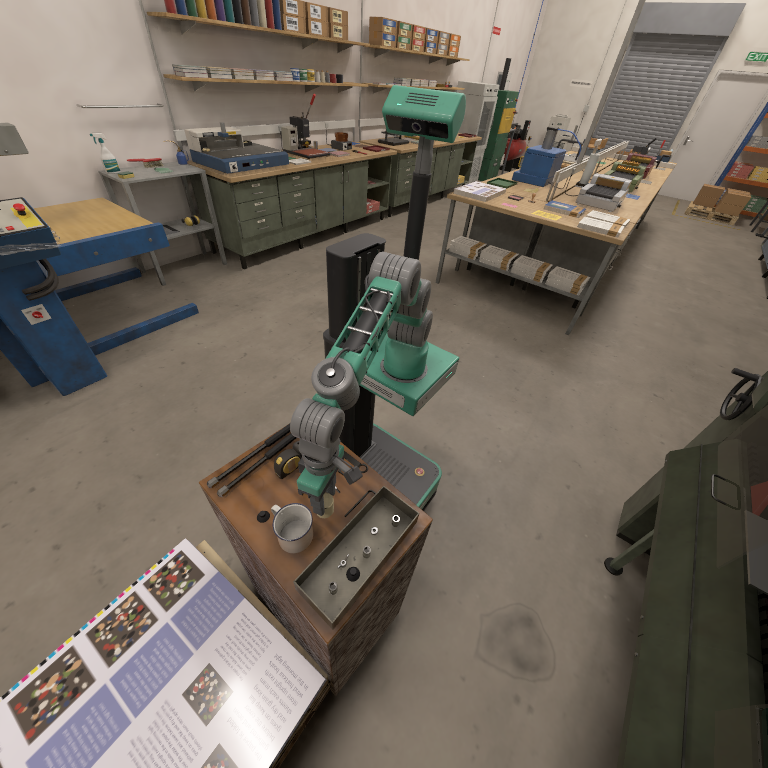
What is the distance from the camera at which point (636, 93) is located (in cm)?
716.7

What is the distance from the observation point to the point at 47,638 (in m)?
1.323

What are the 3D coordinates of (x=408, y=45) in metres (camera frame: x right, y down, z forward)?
(0.319, -4.410, 4.516)

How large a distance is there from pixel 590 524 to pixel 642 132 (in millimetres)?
9362

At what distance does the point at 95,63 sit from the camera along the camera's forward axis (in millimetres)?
2581

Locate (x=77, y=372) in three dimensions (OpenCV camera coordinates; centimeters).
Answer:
(-194.1, -7.3, 219.5)

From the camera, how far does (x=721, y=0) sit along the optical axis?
6037 millimetres

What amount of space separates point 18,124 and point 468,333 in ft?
11.940

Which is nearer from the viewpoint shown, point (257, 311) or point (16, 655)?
point (16, 655)

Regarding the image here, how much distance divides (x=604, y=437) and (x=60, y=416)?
3420 mm

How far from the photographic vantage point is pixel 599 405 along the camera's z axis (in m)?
2.522

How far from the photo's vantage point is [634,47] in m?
6.882

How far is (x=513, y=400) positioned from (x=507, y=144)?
23.891 ft

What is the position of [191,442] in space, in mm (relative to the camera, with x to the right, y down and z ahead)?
(-1123, 341, 2023)

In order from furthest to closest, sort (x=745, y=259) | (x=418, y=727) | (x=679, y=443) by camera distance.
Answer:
(x=745, y=259)
(x=679, y=443)
(x=418, y=727)

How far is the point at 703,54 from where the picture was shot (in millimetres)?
6428

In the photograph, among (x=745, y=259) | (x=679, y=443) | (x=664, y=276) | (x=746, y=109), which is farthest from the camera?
(x=746, y=109)

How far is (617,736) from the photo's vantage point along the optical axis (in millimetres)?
1243

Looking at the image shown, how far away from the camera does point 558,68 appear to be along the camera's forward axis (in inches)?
303.46

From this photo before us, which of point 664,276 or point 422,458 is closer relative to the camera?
point 422,458

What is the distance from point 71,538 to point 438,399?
2.095 m

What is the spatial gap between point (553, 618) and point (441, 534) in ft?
1.863

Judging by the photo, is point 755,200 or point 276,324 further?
point 755,200
